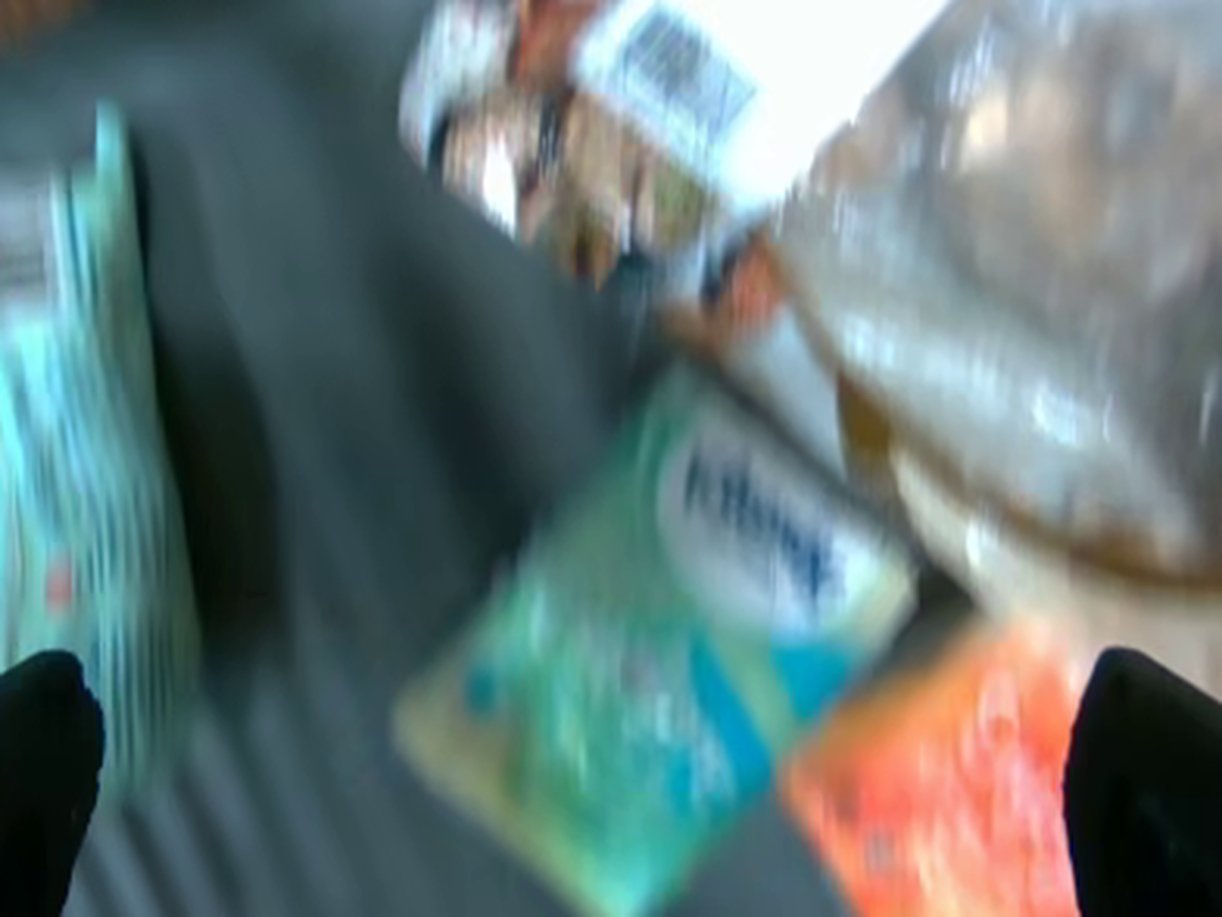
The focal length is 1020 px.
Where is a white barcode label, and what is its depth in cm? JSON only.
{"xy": [740, 57], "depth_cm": 16.0}
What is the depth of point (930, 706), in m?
0.158
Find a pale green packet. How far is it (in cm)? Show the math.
Location: (702, 603)
Opposite edges: (503, 840), (807, 476)
Apparent span = √((807 - 503)² + (840 - 476)²) = 474 px
Real span ≈ 7.5 cm
Depth = focal length · real span / apparent span = 1020 · 7.5 / 474 = 16.1 cm
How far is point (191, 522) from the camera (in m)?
0.189
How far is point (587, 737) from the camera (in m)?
0.157
